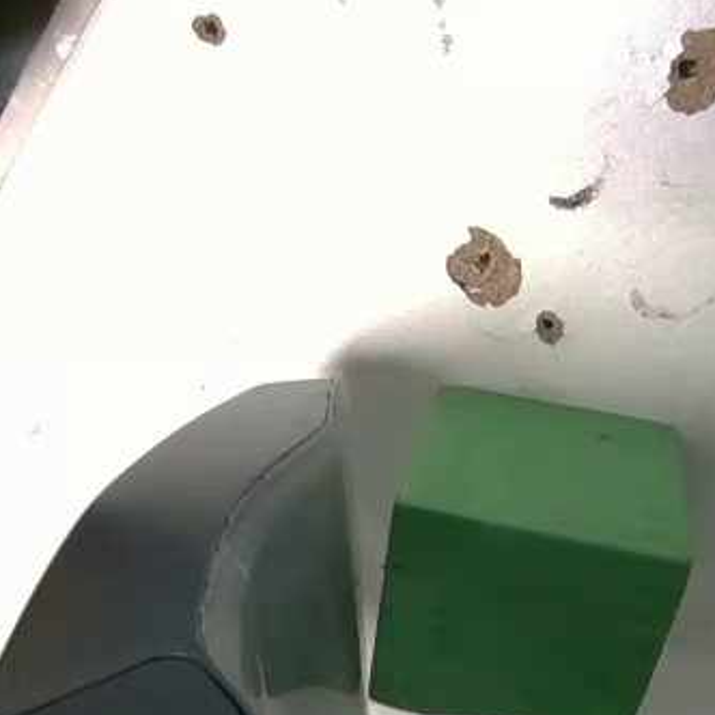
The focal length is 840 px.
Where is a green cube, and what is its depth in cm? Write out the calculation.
Position in the image: (541, 535)
Edges: (390, 540), (680, 593)
Size in the image = √((680 − 390)² + (593 − 540)²) = 295 px
Physical size ≈ 3.9 cm
Distance = focal length × physical size ÷ size in the image = 840 × 3.9 ÷ 295 = 11.1 cm
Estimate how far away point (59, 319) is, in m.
0.16
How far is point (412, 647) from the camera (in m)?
0.13
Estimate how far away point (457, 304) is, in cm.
14.0
